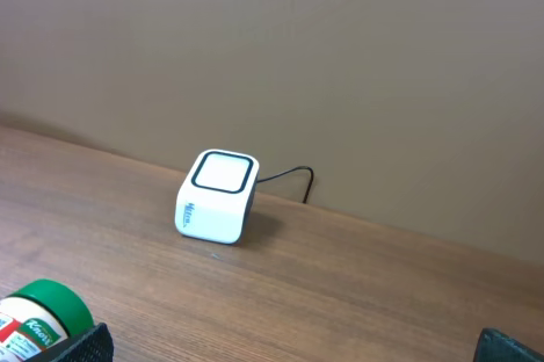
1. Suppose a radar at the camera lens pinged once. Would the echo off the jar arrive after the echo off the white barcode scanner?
No
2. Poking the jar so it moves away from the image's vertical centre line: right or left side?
Right
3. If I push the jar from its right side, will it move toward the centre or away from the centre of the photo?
Away from the centre
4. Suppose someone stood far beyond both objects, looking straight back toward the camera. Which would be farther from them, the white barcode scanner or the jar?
The jar
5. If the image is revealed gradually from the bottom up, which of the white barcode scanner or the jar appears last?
The white barcode scanner
